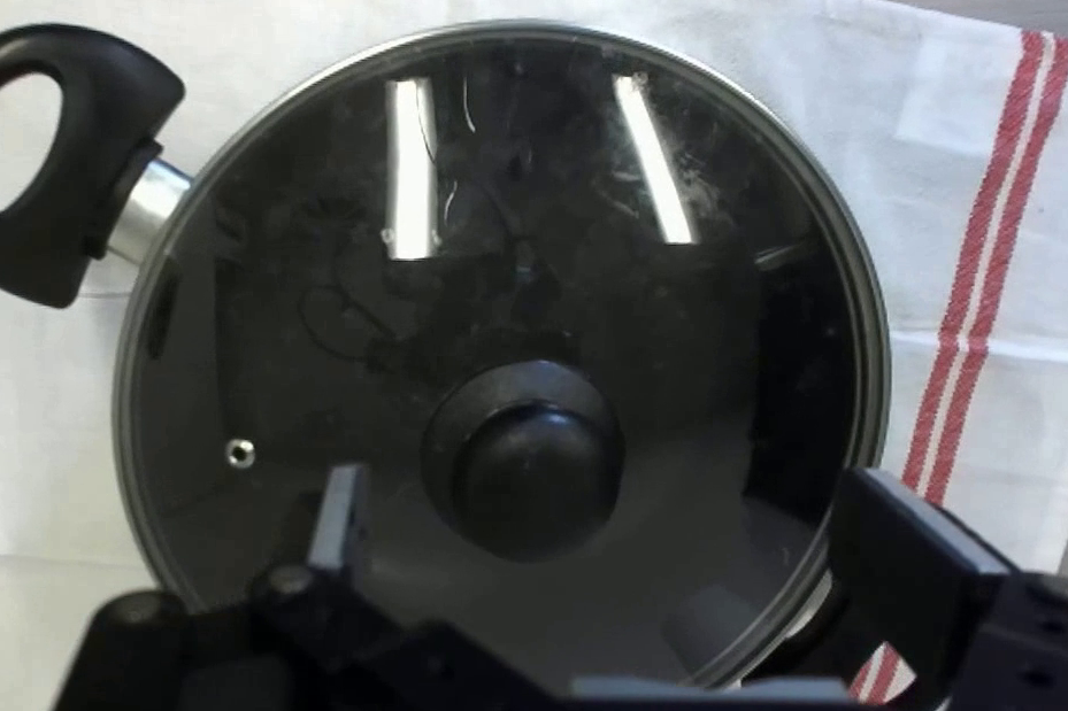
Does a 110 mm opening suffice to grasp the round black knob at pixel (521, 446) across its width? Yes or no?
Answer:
yes
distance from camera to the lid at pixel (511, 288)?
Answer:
259 mm
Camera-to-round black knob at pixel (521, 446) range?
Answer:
207 mm
